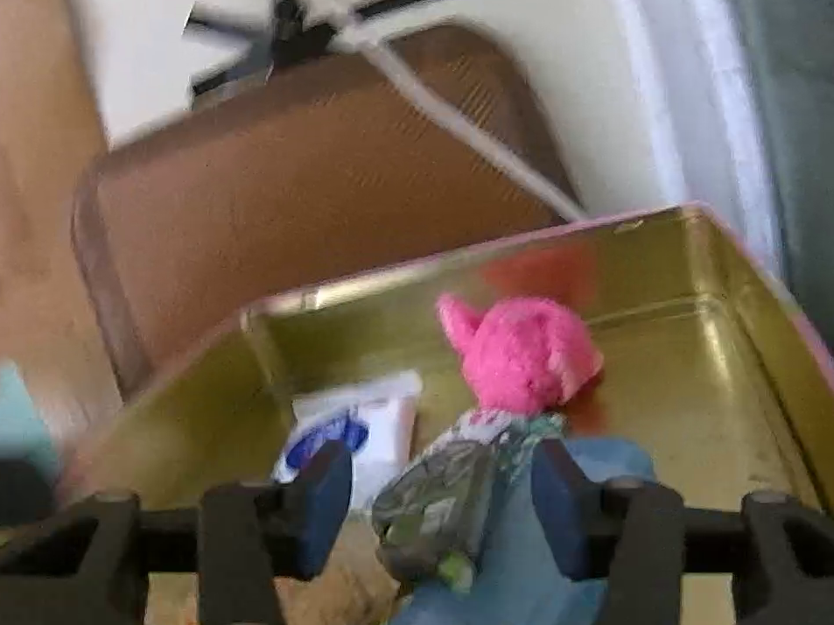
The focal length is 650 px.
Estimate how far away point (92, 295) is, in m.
0.466
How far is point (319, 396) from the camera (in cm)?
39.1
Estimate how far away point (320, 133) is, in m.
0.454
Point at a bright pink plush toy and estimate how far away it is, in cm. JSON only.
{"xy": [522, 356], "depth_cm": 30.6}
